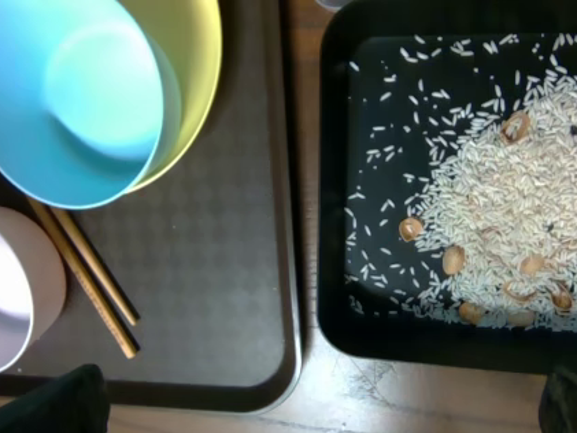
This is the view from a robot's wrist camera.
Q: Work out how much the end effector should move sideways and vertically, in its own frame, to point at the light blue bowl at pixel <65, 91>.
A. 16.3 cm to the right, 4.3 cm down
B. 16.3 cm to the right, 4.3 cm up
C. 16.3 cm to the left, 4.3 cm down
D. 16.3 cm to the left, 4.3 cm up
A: D.
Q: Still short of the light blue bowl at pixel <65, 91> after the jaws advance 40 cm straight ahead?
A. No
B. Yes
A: A.
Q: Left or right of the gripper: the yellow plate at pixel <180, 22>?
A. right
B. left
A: B.
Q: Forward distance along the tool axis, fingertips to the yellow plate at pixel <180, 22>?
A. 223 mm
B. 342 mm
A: A.
